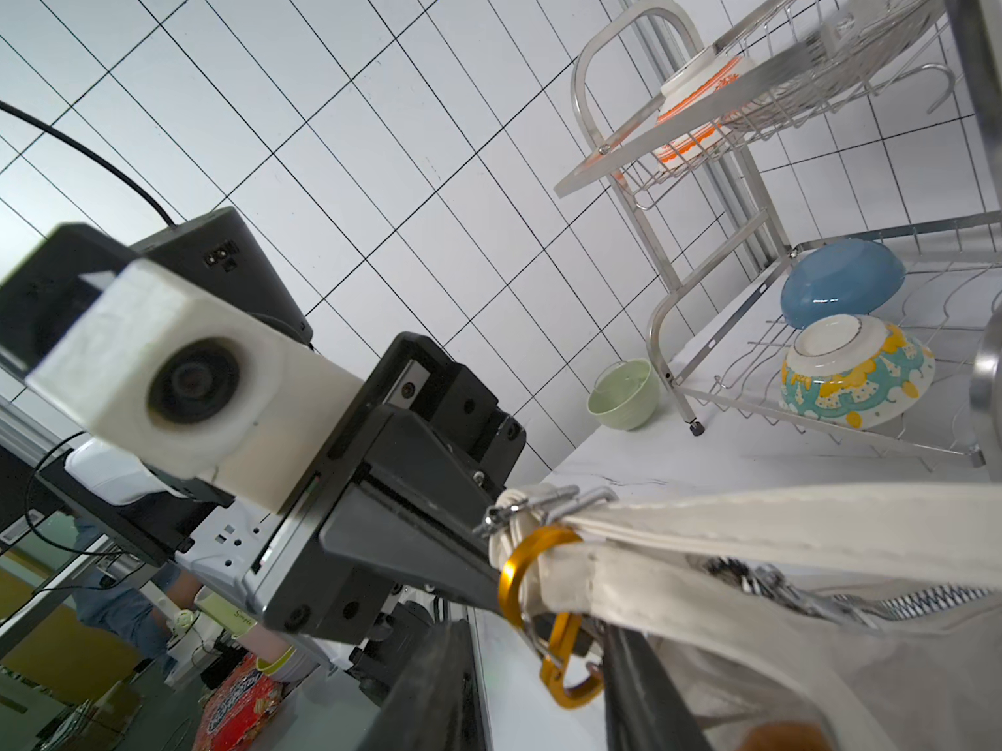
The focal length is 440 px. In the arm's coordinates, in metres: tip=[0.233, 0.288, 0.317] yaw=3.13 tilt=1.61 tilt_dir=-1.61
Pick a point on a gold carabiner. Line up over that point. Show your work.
Gold carabiner: at (564, 637)
Going straight down, the gripper lands at: (543, 650)
Error right in the image ~ 0.004 m
Error up in the image ~ 0.004 m
Image right, in the arm's axes = (cos(yaw), sin(yaw)) = (cos(3.13), sin(3.13)) = (-1.000, 0.012)
Image up, in the arm's axes = (-sin(yaw), cos(yaw)) = (-0.012, -1.000)
Move = error right * image right + error up * image up = 0.004 * (-1.000, 0.012) + 0.004 * (-0.012, -1.000) = (-0.004, -0.004) m
New position = tip + move = (0.233, 0.288) + (-0.004, -0.004) = (0.229, 0.284) m
Distance to move = sqrt((-0.004)**2 + (-0.004)**2) = 0.006 m
Lined up before moving (within 0.02 m)? 0.006 < 0.02, so yes
